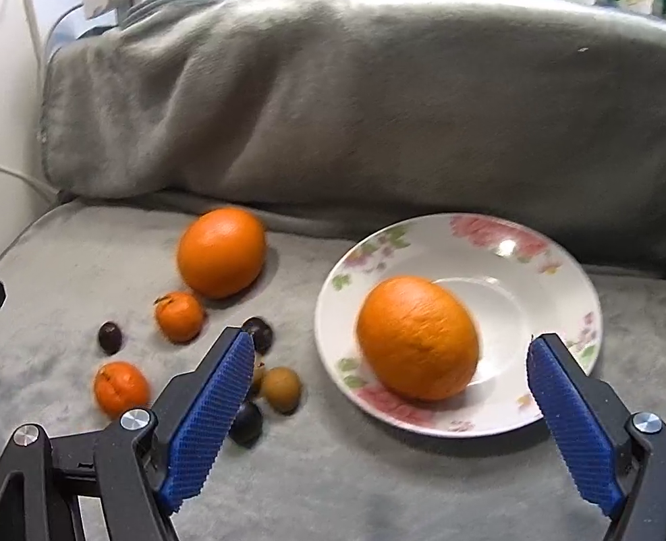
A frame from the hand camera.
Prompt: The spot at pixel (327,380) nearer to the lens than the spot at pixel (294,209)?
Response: Yes

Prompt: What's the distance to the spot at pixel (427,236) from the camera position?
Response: 12.0 inches

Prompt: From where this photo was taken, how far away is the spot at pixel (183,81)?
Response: 12.0 inches

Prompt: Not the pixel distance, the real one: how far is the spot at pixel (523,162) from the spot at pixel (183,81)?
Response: 10.8 inches

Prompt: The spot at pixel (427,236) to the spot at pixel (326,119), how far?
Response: 4.5 inches

